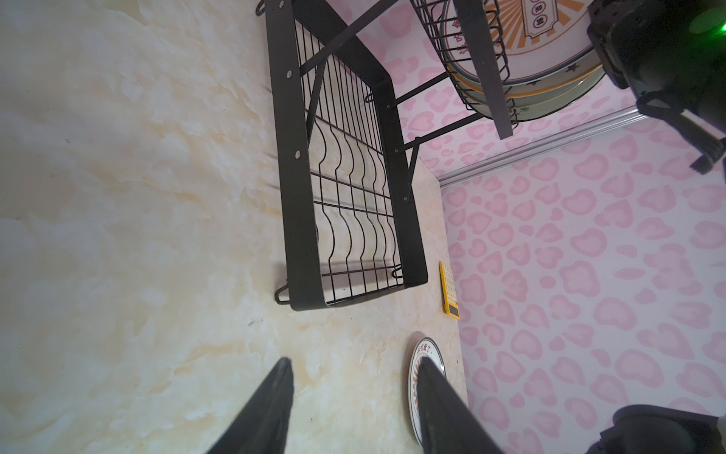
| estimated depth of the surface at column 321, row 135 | 39 cm |
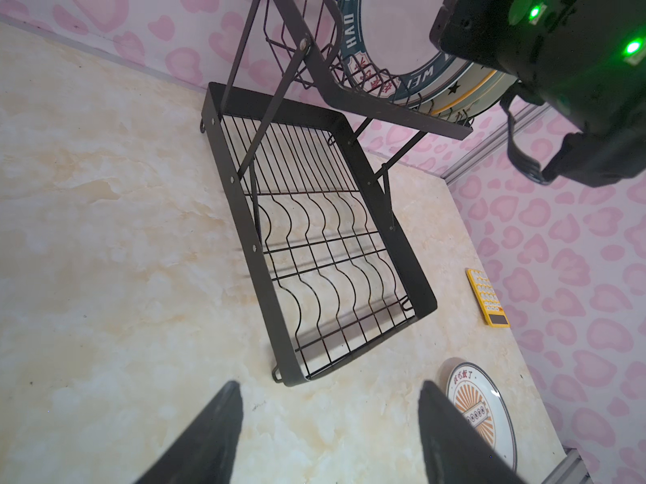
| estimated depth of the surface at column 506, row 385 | 57 cm |
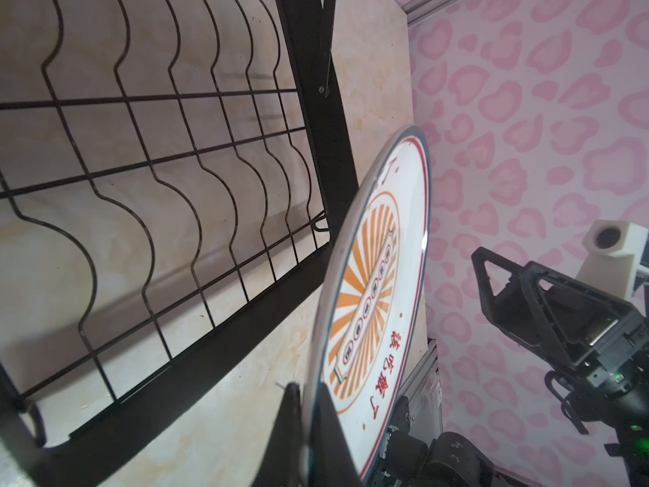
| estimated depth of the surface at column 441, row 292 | 71 cm |
